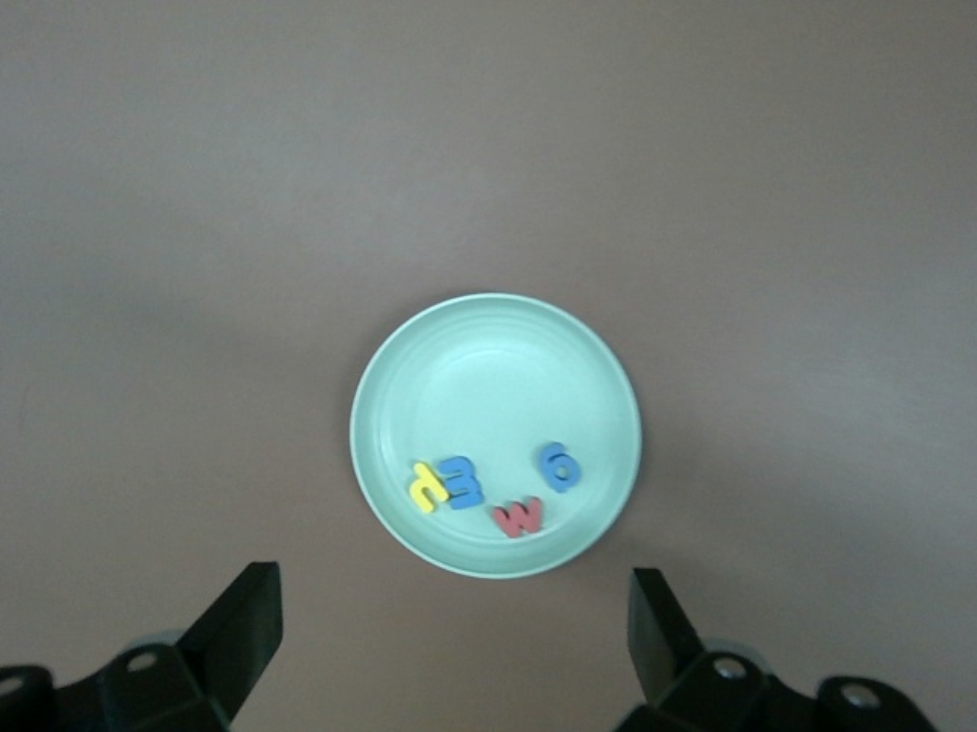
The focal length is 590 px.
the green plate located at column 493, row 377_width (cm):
19.9
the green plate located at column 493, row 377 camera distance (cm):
42.7
